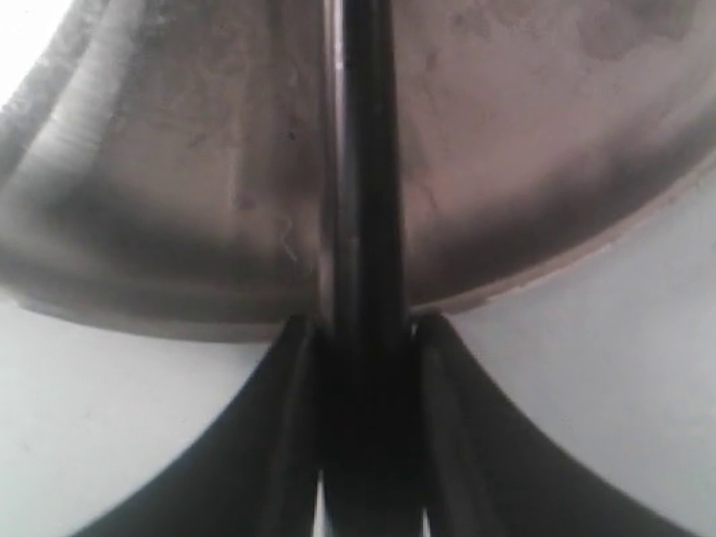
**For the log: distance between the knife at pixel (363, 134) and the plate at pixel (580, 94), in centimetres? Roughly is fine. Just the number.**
6

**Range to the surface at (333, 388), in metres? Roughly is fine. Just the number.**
0.11

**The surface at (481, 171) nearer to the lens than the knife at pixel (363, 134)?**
Nope.

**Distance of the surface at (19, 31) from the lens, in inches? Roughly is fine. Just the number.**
5

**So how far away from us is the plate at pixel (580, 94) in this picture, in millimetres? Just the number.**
143

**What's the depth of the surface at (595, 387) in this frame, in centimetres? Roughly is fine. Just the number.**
16

